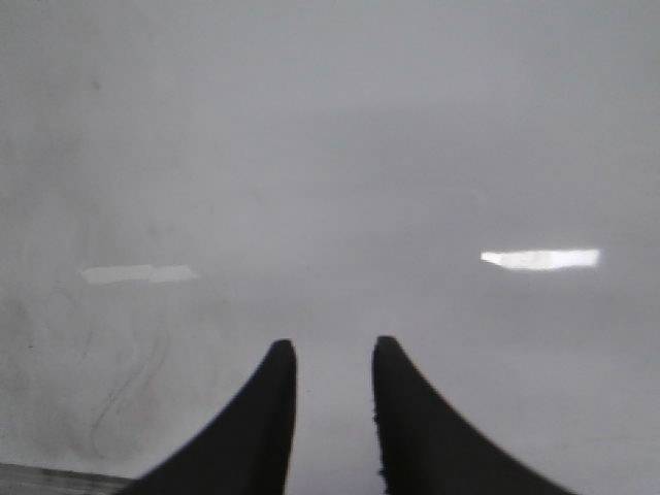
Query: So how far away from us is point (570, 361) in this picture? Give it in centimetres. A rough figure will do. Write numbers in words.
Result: Twenty-two centimetres.
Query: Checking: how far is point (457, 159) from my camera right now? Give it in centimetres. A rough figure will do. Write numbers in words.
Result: Twenty-two centimetres.
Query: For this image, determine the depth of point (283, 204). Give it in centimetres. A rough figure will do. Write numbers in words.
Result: Twenty-four centimetres.
